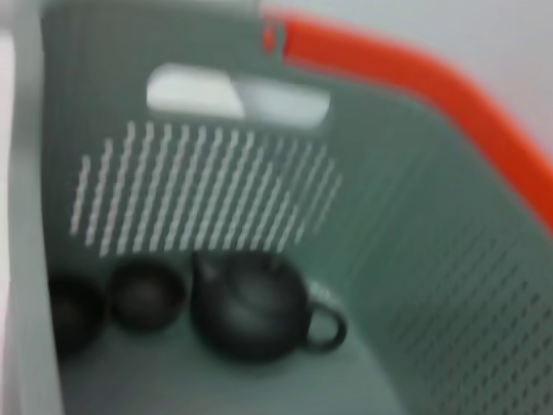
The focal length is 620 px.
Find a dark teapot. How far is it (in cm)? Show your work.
Pixel: (249, 314)
Endpoints: (268, 254), (268, 361)
Span in pixels = 361 − 254 = 107 px
Physical span ≈ 6.8 cm
Distance = focal length × physical span / span in pixels = 620 × 6.8 / 107 = 39.4 cm
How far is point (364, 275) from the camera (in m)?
0.463
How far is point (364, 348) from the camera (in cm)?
44.8
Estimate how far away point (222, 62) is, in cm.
31.9
